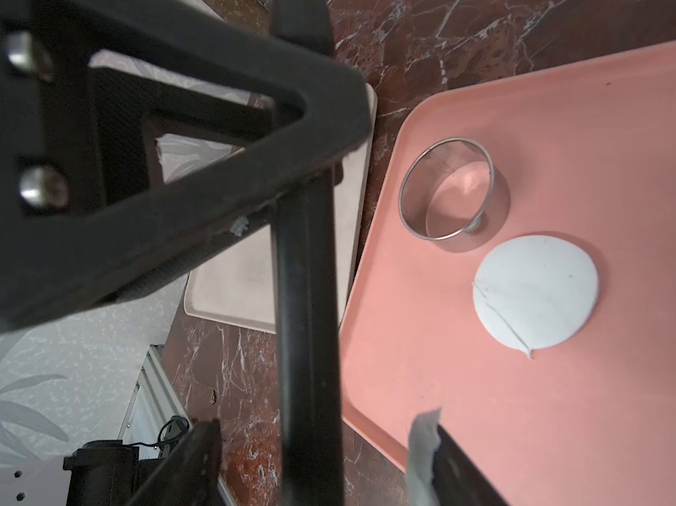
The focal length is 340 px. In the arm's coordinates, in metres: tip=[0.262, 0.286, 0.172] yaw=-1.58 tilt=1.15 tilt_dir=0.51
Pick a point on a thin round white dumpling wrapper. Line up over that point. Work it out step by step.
Thin round white dumpling wrapper: pixel (535, 281)
Where the gripper would land: (529, 428)
Offset right in the picture ~ 0.023 m
Offset up in the picture ~ 0.073 m
Picture right, in the arm's axes = (cos(yaw), sin(yaw)) = (cos(-1.58), sin(-1.58)) = (-0.009, -1.000)
Picture up, in the arm's axes = (-sin(yaw), cos(yaw)) = (1.000, -0.009)
Move = offset right * picture right + offset up * picture up = 0.023 * (-0.009, -1.000) + 0.073 * (1.000, -0.009) = (0.073, -0.024) m
Goal = tip + move = (0.262, 0.286) + (0.073, -0.024) = (0.335, 0.262) m
Distance to move = sqrt(0.073**2 + (-0.024)**2) = 0.077 m
Lined up before moving (within 0.02 m)? 0.077 >= 0.02, so no
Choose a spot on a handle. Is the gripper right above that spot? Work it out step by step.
Handle: pixel (303, 244)
Where the gripper would land: (529, 428)
Offset right in the picture ~ 0.027 m (measured parallel to the ground, though from here the point appears left of the landing spot)
Offset up in the picture ~ 0.036 m
Picture right, in the arm's axes = (cos(yaw), sin(yaw)) = (cos(-1.58), sin(-1.58)) = (-0.009, -1.000)
Picture up, in the arm's axes = (-sin(yaw), cos(yaw)) = (1.000, -0.009)
Move = offset right * picture right + offset up * picture up = 0.027 * (-0.009, -1.000) + 0.036 * (1.000, -0.009) = (0.036, -0.027) m
Goal = tip + move = (0.262, 0.286) + (0.036, -0.027) = (0.298, 0.259) m
Distance to move = sqrt(0.036**2 + (-0.027)**2) = 0.045 m
Lined up (within 0.02 m)? 0.045 >= 0.02, so no
